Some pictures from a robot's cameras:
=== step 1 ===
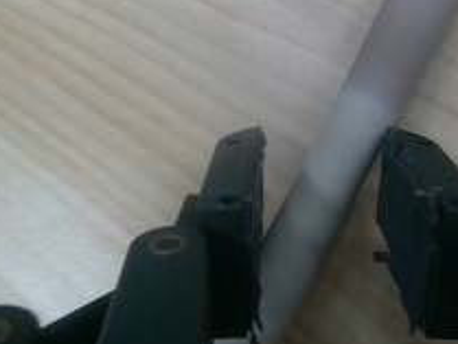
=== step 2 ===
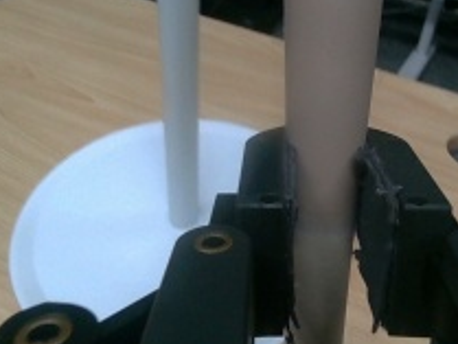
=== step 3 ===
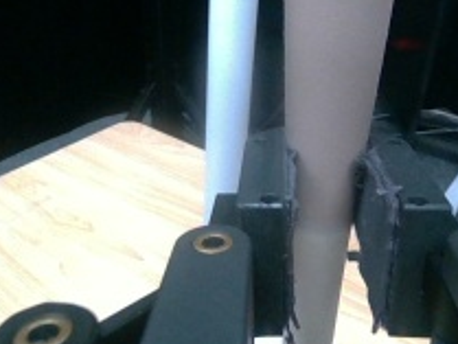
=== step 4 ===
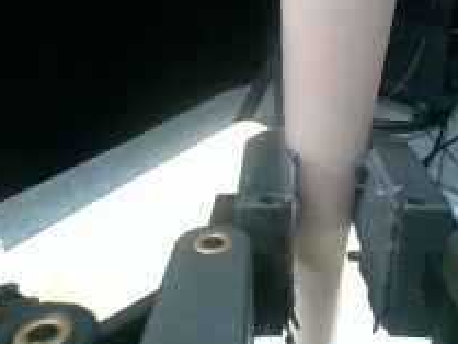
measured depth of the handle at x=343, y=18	72 mm
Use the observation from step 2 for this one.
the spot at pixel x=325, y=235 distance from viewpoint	94 mm
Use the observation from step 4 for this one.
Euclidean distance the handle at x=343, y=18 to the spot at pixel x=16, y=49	1462 mm
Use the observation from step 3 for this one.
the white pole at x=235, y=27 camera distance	170 mm
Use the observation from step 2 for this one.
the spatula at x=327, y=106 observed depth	81 mm
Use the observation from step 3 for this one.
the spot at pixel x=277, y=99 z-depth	1780 mm
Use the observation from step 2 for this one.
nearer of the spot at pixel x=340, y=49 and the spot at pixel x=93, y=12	the spot at pixel x=340, y=49
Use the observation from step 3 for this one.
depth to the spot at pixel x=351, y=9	71 mm
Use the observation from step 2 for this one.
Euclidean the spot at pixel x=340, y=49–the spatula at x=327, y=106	10 mm
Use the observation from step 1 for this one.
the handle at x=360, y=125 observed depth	94 mm
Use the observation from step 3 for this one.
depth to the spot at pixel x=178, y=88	1661 mm
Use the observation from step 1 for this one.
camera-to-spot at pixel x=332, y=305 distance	114 mm
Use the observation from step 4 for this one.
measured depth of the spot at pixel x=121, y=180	1607 mm
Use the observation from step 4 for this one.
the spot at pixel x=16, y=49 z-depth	1365 mm
